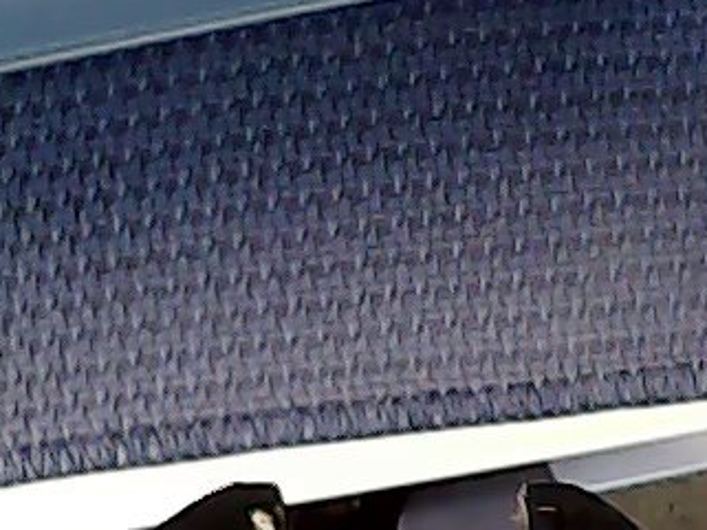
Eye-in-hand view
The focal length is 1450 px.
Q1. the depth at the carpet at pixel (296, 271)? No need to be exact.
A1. 14 inches

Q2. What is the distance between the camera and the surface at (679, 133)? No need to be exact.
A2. 14 inches

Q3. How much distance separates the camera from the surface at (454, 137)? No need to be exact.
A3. 14 inches

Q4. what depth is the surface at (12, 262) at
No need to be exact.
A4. 14 inches

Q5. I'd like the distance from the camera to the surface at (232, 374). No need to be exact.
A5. 14 inches

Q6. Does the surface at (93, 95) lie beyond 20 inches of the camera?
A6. no

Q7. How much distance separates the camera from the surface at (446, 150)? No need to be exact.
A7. 14 inches

